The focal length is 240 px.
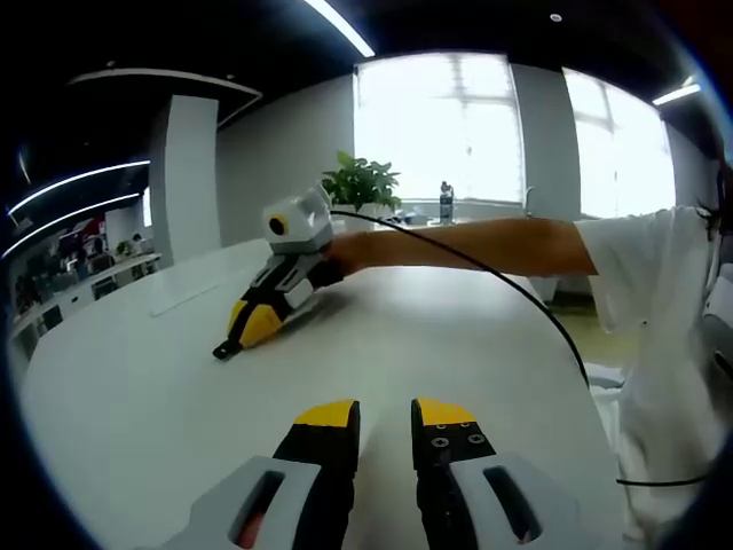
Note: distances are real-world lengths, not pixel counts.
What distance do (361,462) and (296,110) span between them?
3286mm

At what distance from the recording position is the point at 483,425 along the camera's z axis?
0.406ft

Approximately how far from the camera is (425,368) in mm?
186

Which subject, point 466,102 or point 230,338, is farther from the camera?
point 466,102

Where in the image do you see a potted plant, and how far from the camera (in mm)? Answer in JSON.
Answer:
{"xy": [365, 183], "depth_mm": 962}

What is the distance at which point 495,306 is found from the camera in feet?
0.927

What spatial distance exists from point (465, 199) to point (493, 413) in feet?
7.687

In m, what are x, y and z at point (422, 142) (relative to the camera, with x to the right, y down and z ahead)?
(0.449, -1.470, 2.117)

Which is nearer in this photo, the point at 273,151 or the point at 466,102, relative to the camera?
the point at 466,102

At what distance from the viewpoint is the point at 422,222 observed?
1315 mm

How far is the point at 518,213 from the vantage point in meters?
1.971

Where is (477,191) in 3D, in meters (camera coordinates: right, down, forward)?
(0.976, -0.945, 2.118)

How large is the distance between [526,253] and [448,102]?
99.59 inches

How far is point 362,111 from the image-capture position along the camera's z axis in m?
2.165

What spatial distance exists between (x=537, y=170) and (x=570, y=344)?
2.387 meters

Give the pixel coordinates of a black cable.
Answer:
[543, 308]

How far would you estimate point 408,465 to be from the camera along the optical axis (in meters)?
0.104

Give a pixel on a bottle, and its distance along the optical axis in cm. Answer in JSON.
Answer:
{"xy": [447, 198], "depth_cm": 122.9}

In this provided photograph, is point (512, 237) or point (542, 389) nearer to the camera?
point (542, 389)

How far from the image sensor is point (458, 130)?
1953 mm
